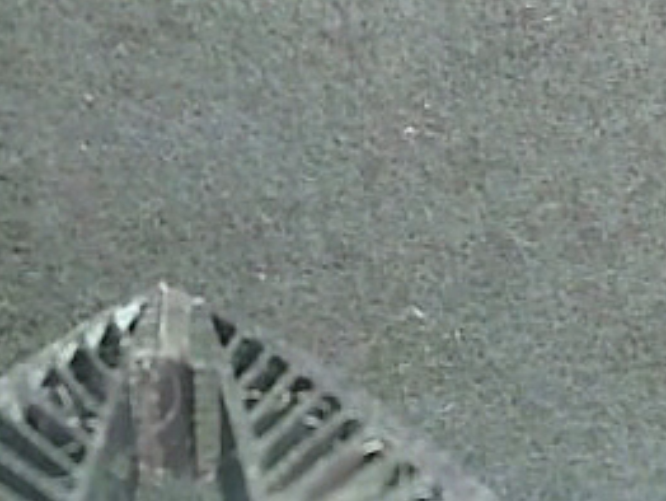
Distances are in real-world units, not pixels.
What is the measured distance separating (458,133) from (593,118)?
0.071 ft

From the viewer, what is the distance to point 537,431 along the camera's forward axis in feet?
0.546

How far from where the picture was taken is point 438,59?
0.550ft

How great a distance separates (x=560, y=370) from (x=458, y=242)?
0.075 feet

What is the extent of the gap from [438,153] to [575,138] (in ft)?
0.071

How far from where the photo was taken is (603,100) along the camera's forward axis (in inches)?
6.88

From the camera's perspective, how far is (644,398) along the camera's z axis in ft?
0.563

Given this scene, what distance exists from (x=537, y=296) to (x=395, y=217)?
0.93 inches

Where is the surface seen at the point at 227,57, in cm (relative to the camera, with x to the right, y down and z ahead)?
(-1.5, -2.7, 15.8)

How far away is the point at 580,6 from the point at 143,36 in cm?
6.7

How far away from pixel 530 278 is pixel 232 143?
0.047 metres

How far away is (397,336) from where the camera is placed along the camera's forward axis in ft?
0.530

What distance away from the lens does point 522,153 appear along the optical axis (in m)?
0.170

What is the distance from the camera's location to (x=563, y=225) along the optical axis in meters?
0.171

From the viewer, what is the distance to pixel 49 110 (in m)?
0.150

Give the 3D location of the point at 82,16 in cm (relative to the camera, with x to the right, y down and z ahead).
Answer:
(-3.4, -3.2, 15.3)

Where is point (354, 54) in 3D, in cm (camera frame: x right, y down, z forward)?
(0.3, -2.8, 16.4)

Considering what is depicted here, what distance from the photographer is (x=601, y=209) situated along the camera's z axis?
17.3cm
